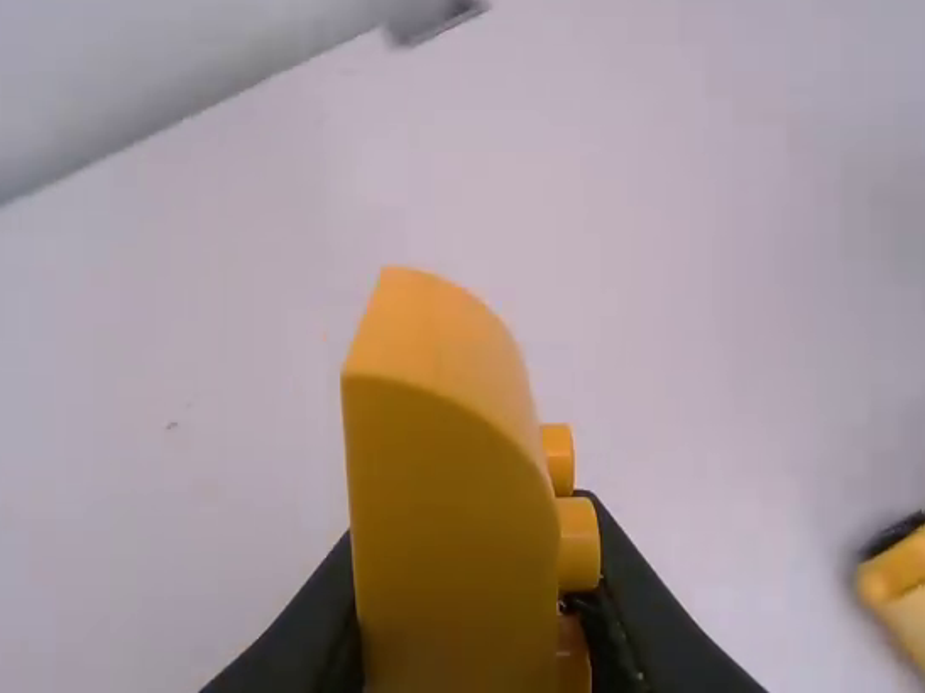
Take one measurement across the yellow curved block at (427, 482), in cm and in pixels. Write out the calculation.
Real size ≈ 2.0 cm
Edges: (349, 488), (547, 475)
Size in the image = √((547 − 349)² + (488 − 475)²) = 198 px
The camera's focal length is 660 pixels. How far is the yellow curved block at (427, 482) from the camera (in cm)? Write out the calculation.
Depth = focal length × real size ÷ size in the image = 660 × 2.0 ÷ 198 = 6.7 cm
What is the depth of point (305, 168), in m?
0.364
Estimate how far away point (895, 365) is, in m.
0.274
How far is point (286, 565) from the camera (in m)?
0.257
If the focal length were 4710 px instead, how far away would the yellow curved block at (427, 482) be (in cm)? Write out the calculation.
Depth = focal length × real size ÷ size in the image = 4710 × 2.0 ÷ 198 = 47.6 cm
